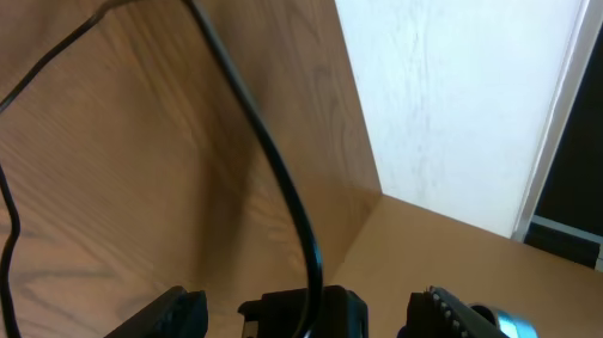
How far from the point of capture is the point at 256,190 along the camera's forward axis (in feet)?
2.13

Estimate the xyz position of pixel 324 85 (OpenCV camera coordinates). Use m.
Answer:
(0.043, -0.152, 0.711)

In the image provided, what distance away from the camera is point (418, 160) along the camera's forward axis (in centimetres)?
90.4

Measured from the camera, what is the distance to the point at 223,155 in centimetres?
55.8

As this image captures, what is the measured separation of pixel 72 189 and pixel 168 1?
21.9 centimetres

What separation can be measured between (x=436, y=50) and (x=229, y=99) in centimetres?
34.0

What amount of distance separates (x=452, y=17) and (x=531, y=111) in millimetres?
206

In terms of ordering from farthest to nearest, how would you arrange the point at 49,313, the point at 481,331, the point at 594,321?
the point at 594,321
the point at 49,313
the point at 481,331

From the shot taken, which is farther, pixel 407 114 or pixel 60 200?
pixel 407 114

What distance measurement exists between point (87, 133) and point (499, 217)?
2.858 feet

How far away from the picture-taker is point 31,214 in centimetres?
37.4

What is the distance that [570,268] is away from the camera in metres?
0.86

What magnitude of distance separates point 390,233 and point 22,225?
87.3 centimetres

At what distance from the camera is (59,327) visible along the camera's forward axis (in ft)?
1.43

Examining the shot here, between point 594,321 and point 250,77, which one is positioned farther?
point 594,321

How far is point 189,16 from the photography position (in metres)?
0.44

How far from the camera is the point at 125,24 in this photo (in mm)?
387

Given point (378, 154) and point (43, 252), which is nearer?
point (43, 252)

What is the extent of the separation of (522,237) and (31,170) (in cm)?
97.7

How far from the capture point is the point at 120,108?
1.350ft

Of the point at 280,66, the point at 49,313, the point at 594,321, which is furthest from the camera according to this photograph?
the point at 594,321

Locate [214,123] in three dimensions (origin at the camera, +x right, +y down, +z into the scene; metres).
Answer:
(-0.116, -0.061, 0.526)

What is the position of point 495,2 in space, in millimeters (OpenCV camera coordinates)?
(256, -219, 505)
